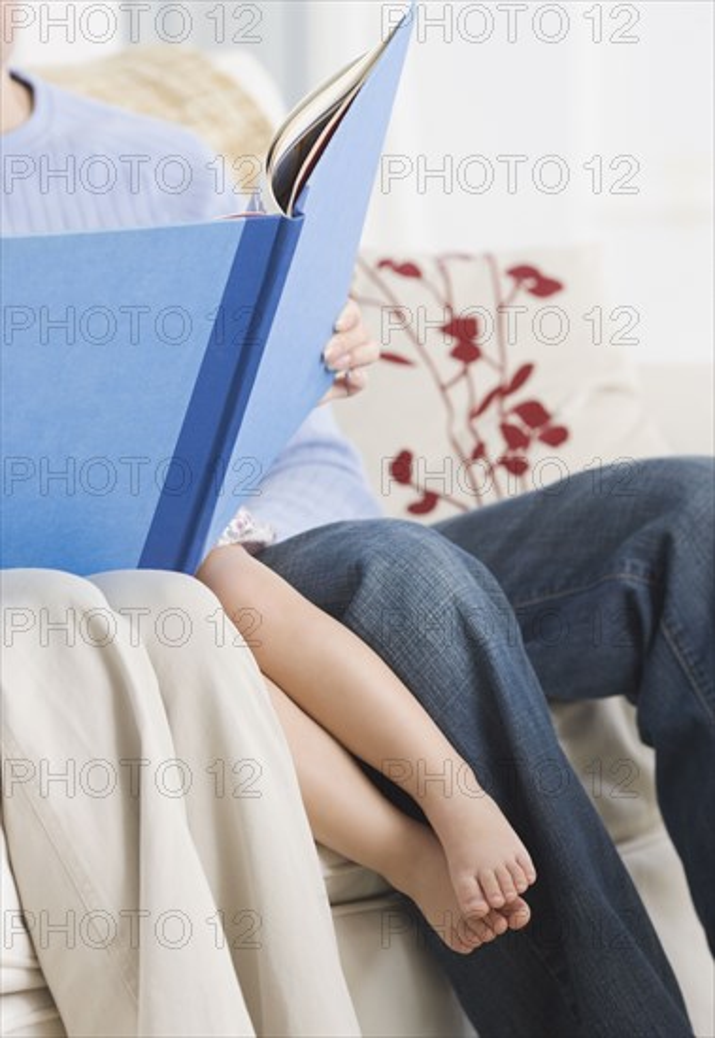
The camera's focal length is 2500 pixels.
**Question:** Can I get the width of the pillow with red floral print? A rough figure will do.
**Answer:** About 40 cm.

